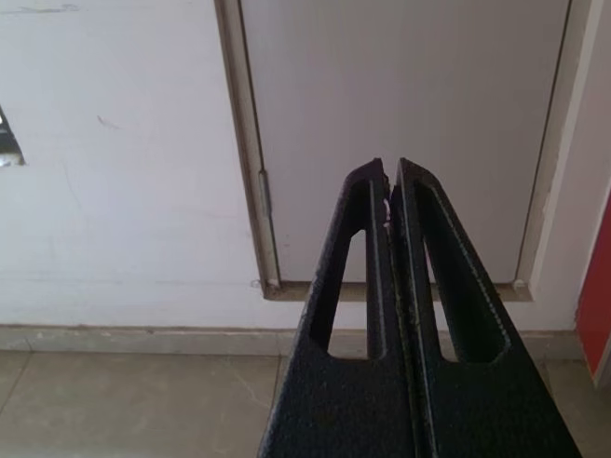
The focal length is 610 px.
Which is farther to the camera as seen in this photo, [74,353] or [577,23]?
[74,353]

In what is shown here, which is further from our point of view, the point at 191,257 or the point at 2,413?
the point at 2,413

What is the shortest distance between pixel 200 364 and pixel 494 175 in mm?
811

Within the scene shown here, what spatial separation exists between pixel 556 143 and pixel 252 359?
0.84m

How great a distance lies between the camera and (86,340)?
1.51m

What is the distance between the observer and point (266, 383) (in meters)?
1.41

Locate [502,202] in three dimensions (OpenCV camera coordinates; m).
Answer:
(0.380, -0.051, 1.156)

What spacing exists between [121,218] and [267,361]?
482 mm

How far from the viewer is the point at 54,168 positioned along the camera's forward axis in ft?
3.92

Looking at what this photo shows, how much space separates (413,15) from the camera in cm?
93.7

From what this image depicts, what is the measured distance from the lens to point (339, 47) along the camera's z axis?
0.99m

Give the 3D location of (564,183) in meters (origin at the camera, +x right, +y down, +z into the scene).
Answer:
(0.465, -0.081, 1.067)

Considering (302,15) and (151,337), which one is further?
(151,337)

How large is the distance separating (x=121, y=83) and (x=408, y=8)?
0.49m

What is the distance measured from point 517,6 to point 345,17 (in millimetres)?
265

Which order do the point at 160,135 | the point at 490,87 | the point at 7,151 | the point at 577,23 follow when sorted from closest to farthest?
1. the point at 577,23
2. the point at 490,87
3. the point at 160,135
4. the point at 7,151

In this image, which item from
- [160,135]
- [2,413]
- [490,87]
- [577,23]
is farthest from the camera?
[2,413]

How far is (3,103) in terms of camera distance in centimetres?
110.9

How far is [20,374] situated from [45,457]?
0.842ft

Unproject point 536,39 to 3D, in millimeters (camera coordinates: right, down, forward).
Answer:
(367, -300, 939)

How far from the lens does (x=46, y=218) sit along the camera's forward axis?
1.29 metres

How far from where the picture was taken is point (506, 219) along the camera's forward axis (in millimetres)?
1182

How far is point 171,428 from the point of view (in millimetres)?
1357
